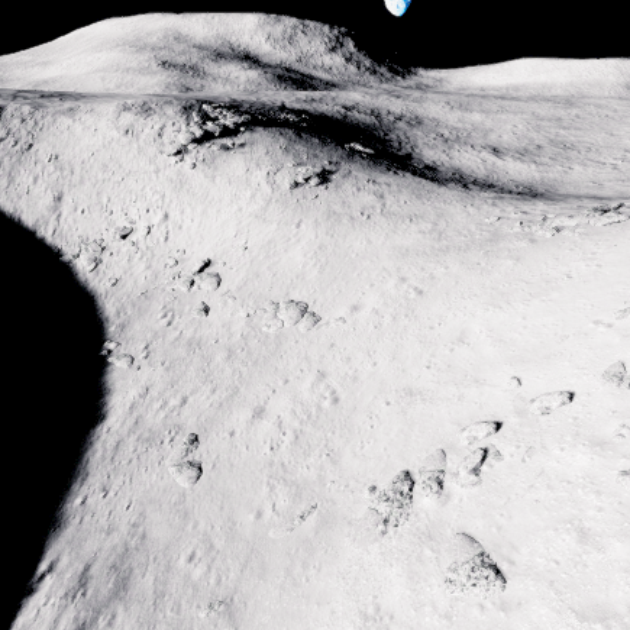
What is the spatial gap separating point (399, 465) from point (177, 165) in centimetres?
3857

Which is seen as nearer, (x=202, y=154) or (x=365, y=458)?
(x=365, y=458)

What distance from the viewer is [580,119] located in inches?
2781

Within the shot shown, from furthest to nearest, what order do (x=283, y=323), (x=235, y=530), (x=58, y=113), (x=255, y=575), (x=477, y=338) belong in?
1. (x=58, y=113)
2. (x=283, y=323)
3. (x=477, y=338)
4. (x=235, y=530)
5. (x=255, y=575)

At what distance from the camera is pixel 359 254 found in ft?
104

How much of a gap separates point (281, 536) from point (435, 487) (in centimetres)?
501

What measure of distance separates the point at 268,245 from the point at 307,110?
43.8 m

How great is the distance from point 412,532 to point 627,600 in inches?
211

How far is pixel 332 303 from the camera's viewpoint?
28.3 meters

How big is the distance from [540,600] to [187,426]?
1736 centimetres

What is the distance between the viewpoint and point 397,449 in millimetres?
15747

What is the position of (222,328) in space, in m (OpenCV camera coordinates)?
(-5.72, 0.67, 30.31)

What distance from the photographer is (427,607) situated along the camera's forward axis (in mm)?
10474

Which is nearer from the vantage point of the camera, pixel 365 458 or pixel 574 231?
pixel 365 458

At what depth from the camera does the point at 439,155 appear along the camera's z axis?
185 feet

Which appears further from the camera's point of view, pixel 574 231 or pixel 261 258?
pixel 261 258

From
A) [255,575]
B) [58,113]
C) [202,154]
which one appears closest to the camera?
[255,575]

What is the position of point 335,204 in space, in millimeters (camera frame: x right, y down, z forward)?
(1796, -9484, 38825)

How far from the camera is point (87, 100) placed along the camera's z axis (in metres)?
60.5

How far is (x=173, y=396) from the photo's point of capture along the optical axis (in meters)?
25.9

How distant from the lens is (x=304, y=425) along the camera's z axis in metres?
20.0

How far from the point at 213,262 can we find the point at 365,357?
18.6 metres

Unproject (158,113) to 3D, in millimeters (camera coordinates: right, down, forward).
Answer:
(-16629, -21749, 49823)
